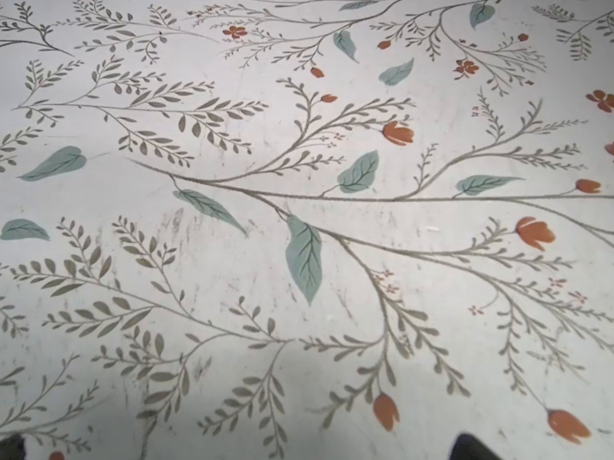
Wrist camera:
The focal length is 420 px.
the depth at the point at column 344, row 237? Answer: ~0.187m
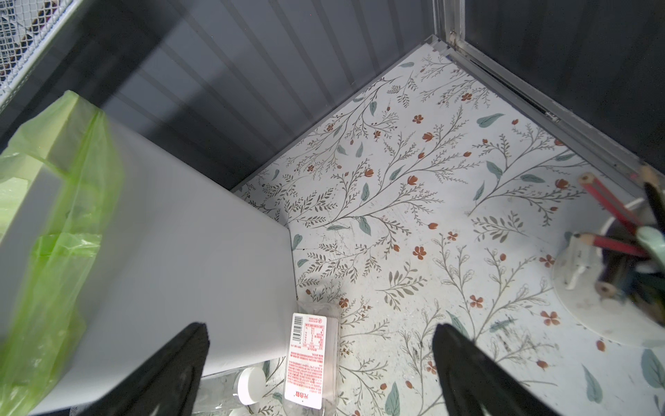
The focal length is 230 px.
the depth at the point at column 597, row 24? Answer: ~0.244m
